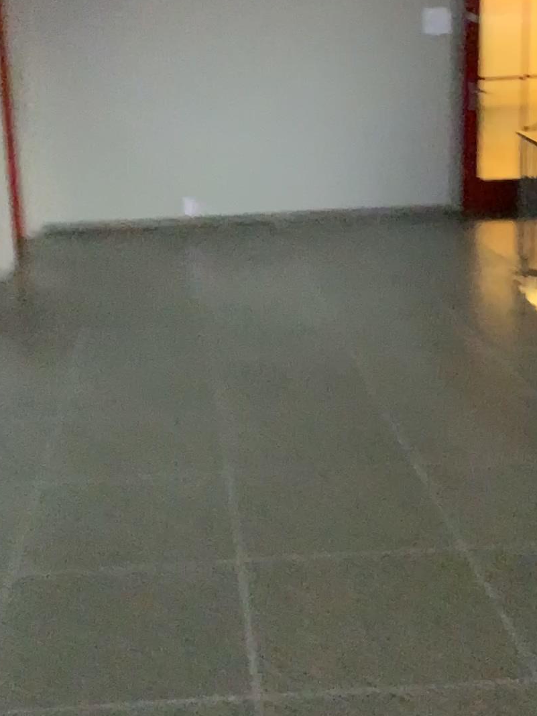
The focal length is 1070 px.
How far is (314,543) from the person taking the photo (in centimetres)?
340

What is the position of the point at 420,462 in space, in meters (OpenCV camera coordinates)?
(0.56, 0.38, 4.00)

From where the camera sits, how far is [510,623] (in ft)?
9.67

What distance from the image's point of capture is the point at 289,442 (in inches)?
166

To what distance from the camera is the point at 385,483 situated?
3.83m

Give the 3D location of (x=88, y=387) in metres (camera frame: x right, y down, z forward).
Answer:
(-0.83, 0.13, 4.89)

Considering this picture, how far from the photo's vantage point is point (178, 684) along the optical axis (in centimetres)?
270

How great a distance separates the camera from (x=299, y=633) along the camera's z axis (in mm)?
2916

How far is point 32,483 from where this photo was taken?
12.8ft

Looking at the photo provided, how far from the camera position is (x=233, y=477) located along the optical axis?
3.89 m

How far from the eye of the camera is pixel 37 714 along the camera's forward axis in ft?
8.48
